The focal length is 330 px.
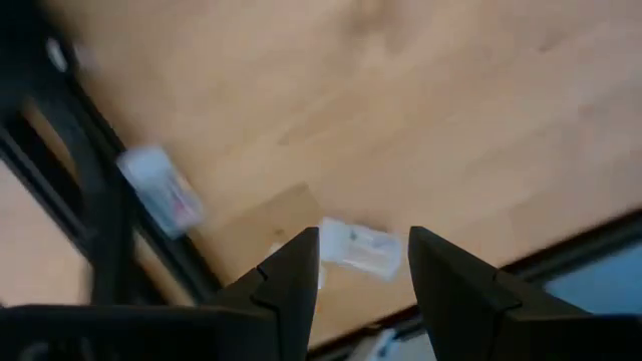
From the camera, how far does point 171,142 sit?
9.77 inches

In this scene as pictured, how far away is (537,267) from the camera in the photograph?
0.271 m

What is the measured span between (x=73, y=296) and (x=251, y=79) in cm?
24.9

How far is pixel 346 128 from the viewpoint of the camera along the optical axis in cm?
24.5

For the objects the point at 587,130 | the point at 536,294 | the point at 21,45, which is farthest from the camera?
the point at 587,130

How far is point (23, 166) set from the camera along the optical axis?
0.238 metres

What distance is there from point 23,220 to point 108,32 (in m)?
0.169

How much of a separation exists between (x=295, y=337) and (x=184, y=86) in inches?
8.54

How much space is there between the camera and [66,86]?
0.733 ft

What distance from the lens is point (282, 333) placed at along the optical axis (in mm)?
64

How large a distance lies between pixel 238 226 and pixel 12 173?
0.578ft

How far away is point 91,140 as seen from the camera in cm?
23.0

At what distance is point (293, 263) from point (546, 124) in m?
0.250

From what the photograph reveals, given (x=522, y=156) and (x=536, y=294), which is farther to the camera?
(x=522, y=156)

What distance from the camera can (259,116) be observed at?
9.56 inches

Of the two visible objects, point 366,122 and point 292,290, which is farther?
point 366,122

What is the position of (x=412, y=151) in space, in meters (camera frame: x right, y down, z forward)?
(0.068, -0.024, 0.250)

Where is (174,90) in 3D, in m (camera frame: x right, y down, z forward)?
(-0.111, -0.069, 0.238)

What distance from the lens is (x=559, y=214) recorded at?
0.263 m

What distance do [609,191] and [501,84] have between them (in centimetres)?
12.8

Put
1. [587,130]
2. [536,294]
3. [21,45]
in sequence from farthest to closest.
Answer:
[587,130]
[21,45]
[536,294]

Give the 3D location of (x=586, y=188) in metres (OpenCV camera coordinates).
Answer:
(0.209, 0.003, 0.256)

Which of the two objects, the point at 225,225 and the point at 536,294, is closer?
the point at 536,294
